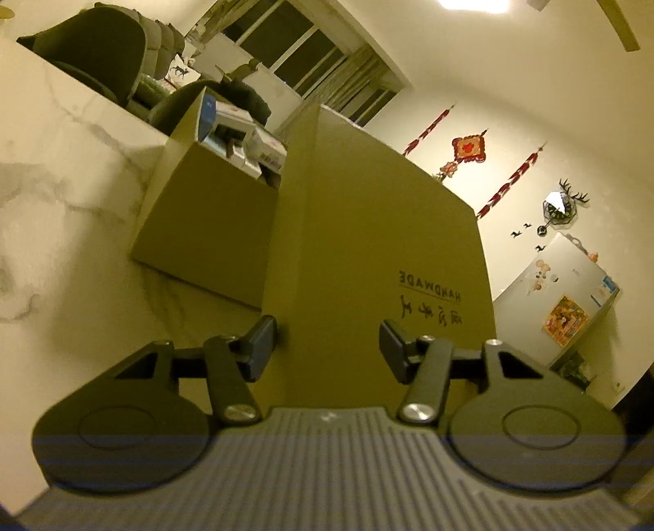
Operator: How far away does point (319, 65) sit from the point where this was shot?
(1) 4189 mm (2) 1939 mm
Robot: 1
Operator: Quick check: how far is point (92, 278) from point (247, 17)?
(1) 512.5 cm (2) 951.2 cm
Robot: 1
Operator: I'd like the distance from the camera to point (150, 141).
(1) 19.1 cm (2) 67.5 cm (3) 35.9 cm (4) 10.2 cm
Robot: 3
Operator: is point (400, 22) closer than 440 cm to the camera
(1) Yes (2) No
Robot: 1
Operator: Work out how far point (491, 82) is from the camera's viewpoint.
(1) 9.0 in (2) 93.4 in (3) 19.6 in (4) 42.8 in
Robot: 2
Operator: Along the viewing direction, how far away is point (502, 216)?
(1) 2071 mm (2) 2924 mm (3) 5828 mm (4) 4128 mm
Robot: 1
